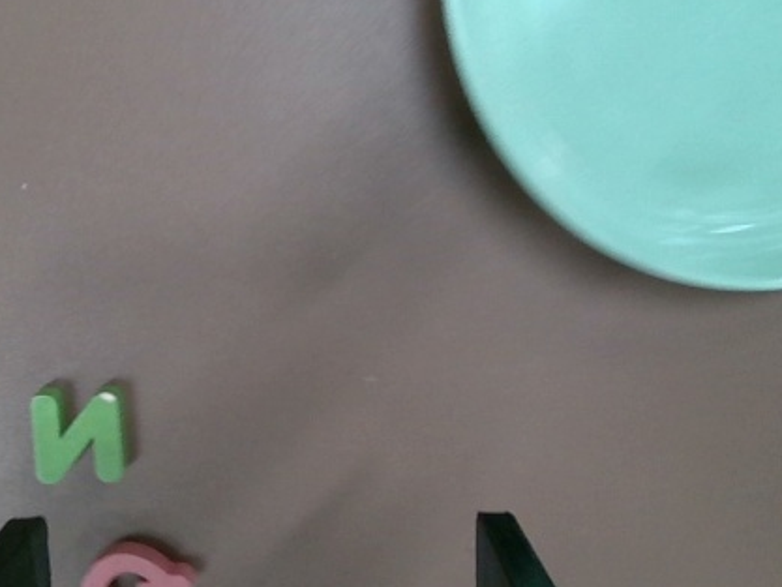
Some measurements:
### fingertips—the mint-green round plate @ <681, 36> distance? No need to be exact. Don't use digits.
two hundred millimetres

